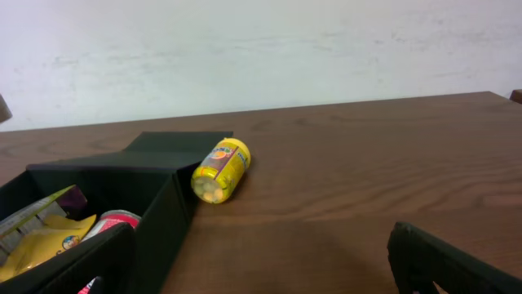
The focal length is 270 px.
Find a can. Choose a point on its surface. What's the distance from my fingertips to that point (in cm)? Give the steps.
Where the fingertips would meet: pixel (258, 243), depth ≈ 9.5 cm
Can: pixel (223, 167), depth ≈ 34.4 cm
Ahead = object depth - fingertip depth = 34.4 - 9.5 = 24.9 cm
Right of the fingertips ≈ -4.5 cm
Down from the fingertips ≈ -0.8 cm
Total distance = √(ahead² + right² + down²) = √(24.9² + (-4.5)² + (-0.8)²) = 25.3 cm
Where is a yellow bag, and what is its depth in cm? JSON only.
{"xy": [50, 240], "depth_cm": 23.0}
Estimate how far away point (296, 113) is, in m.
0.604
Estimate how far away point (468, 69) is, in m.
0.594
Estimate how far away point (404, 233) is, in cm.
8.5
